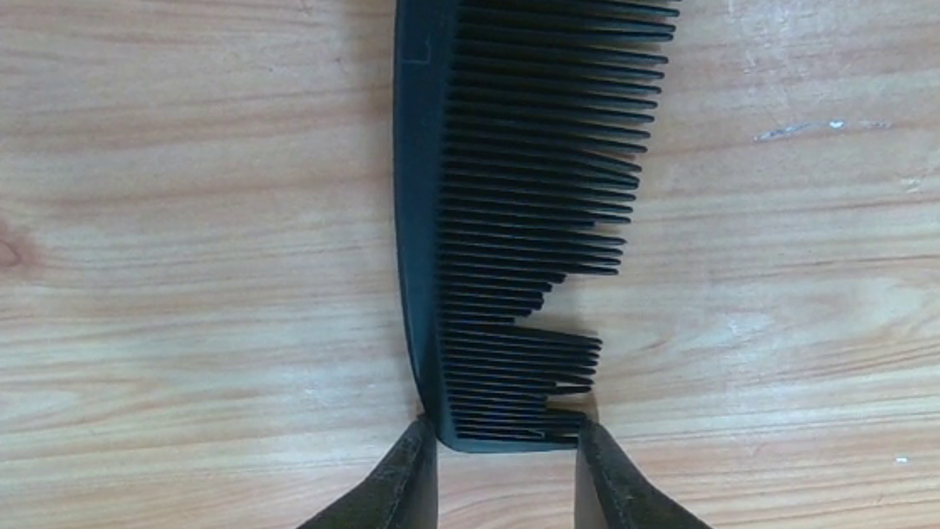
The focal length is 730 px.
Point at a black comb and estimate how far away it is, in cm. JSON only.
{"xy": [534, 19], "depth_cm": 9.3}
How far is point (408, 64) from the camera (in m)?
0.097
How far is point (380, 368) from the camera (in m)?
0.138
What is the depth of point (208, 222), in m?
0.117
